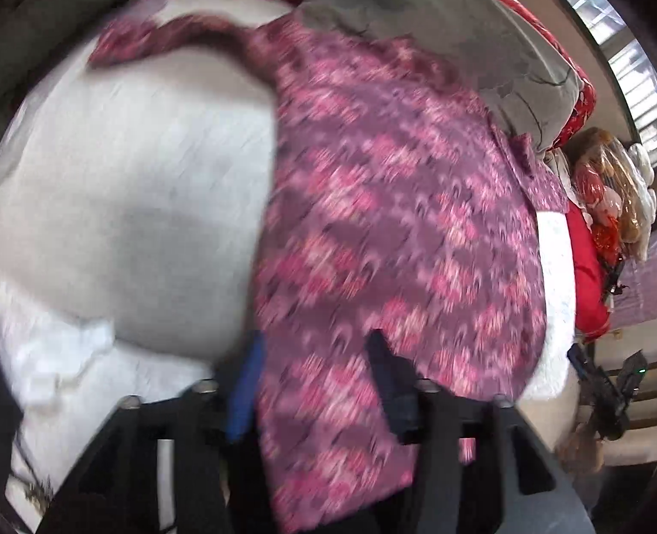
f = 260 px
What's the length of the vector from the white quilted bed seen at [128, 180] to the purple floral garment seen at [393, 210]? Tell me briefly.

Just about 236 mm.

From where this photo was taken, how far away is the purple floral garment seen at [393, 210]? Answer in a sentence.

The purple floral garment seen at [393, 210] sits about 236 mm away.

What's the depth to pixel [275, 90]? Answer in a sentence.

It's about 223 mm away.

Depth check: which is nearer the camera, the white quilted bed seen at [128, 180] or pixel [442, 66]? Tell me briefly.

the white quilted bed seen at [128, 180]

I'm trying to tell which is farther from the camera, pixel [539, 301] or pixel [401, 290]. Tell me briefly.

Pixel [539, 301].

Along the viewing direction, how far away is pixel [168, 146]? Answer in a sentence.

The depth is 173 mm.

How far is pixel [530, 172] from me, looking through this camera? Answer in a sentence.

The camera is 370 mm from pixel [530, 172].

